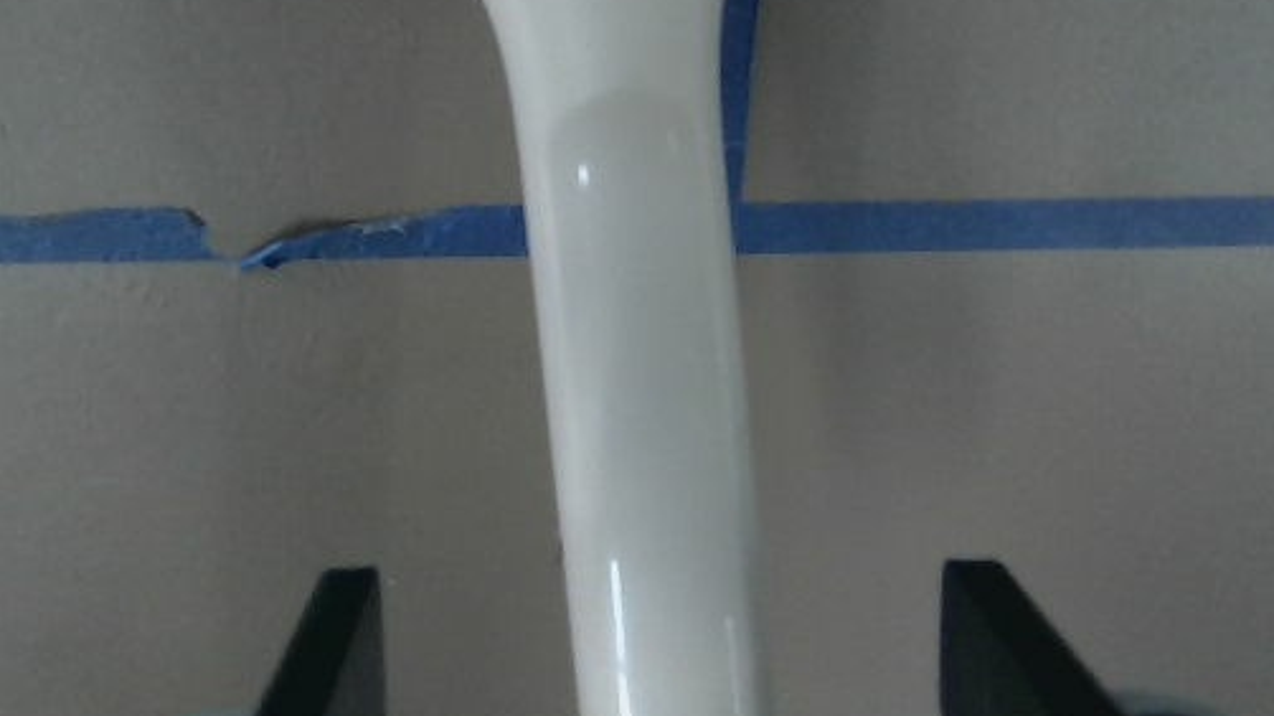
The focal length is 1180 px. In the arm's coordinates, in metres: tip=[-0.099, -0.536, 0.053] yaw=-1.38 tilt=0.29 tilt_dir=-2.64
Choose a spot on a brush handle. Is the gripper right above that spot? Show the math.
Brush handle: at (630, 341)
Where the gripper would land: (659, 613)
Offset right in the image ≈ -0.004 m
Offset up in the image ≈ 0.047 m
Image right, in the arm's axes = (cos(yaw), sin(yaw)) = (cos(-1.38), sin(-1.38)) = (0.190, -0.982)
Image up, in the arm's axes = (-sin(yaw), cos(yaw)) = (0.982, 0.190)
Move = offset right × image right + offset up × image up = -0.004 × (0.190, -0.982) + 0.047 × (0.982, 0.190) = (0.045, 0.013) m
Goal = tip + move = (-0.099, -0.536) + (0.045, 0.013) = (-0.054, -0.523) m
Distance to move = √(0.045² + 0.013²) = 0.047 m
Lined up (within 0.02 m)? 0.047 ≥ 0.02, so no
